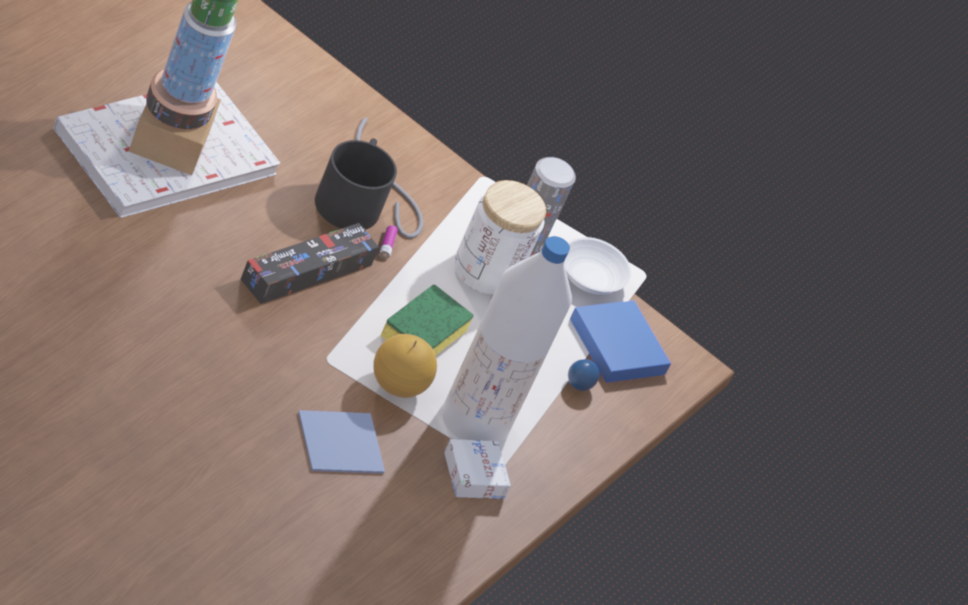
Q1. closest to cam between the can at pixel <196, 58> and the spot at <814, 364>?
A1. The can at pixel <196, 58>.

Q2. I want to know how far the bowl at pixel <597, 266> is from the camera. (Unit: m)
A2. Around 4.31 m.

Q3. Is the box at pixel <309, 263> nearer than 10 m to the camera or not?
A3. Yes.

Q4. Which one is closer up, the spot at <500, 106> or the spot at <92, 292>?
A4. The spot at <92, 292>.

